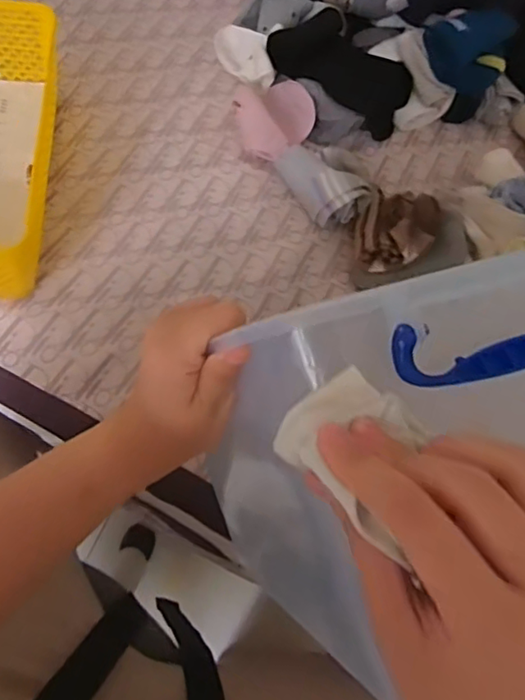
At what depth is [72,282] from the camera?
20.54 inches

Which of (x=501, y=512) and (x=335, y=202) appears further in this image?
(x=335, y=202)

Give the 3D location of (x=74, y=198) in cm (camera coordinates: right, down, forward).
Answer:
(-19.5, -15.7, 54.0)

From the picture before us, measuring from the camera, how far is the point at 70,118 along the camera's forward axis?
563 millimetres

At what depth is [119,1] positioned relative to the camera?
2.000 ft

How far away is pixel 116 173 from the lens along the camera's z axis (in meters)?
0.557

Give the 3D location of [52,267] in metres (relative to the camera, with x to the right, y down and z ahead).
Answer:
(-0.206, -0.080, 0.519)

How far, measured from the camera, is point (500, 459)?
228mm

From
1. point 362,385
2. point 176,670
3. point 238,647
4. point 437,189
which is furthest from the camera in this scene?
point 238,647

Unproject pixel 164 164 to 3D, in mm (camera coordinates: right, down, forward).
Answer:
(-106, -202, 574)

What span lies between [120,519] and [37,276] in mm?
571

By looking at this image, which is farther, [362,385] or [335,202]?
[335,202]

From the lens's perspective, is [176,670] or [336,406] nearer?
[336,406]

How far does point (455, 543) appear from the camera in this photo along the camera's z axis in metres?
0.207

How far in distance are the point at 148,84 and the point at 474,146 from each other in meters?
0.388

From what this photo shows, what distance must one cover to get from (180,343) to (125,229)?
0.287 m

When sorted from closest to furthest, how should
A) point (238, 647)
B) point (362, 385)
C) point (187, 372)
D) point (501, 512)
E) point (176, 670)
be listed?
1. point (501, 512)
2. point (362, 385)
3. point (187, 372)
4. point (176, 670)
5. point (238, 647)

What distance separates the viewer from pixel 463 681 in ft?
0.684

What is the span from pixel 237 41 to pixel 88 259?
30.9 cm

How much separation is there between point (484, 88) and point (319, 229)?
242mm

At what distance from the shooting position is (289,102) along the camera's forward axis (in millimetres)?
603

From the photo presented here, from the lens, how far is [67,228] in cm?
53.3

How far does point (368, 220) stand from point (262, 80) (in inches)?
7.87
